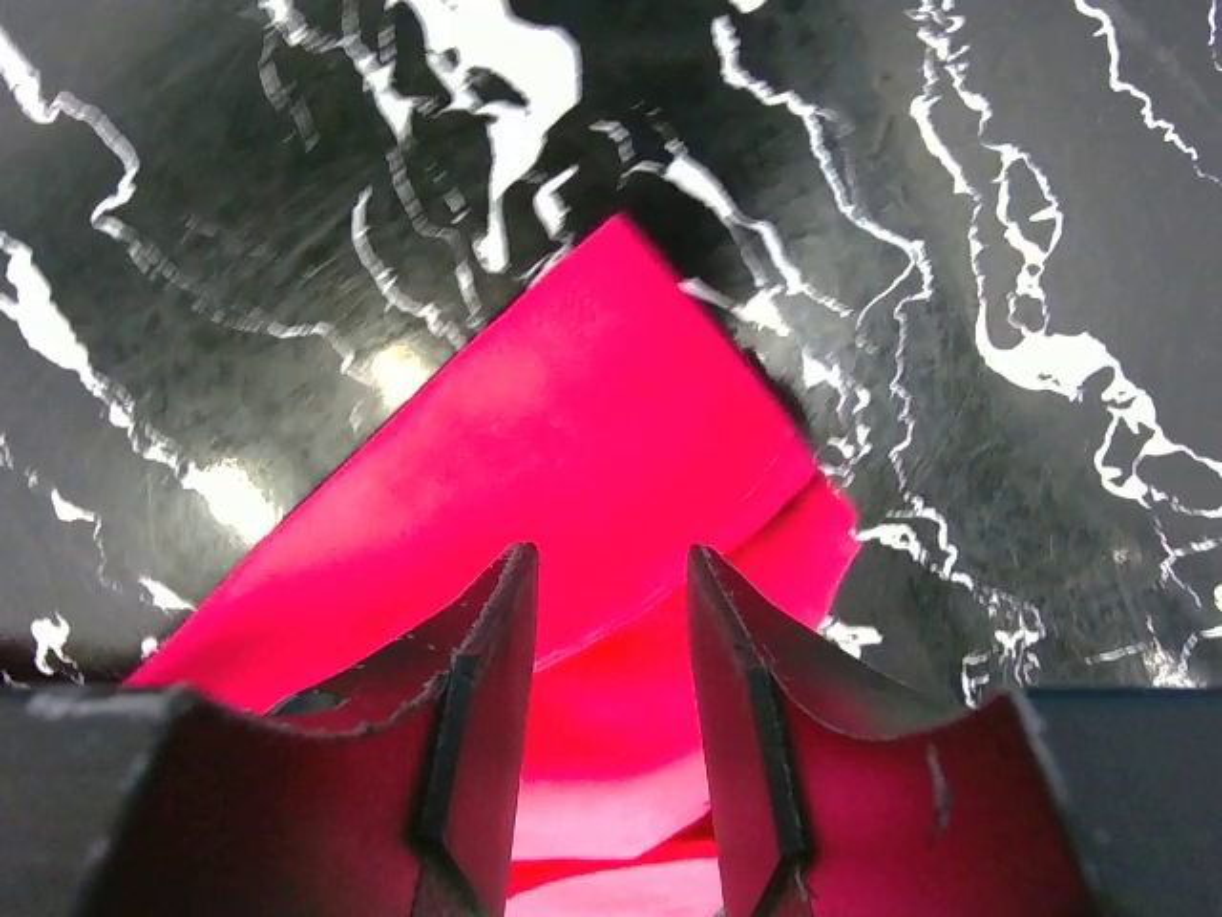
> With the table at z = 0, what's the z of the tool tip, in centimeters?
approx. 4 centimeters
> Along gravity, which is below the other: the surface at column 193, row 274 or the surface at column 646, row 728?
the surface at column 193, row 274
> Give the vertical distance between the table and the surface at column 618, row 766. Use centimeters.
approx. 3 centimeters
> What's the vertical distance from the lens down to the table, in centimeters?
approx. 17 centimeters
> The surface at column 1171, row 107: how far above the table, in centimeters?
approx. 0 centimeters
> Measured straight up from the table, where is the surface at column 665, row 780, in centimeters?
approx. 3 centimeters
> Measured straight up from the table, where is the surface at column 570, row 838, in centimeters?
approx. 3 centimeters
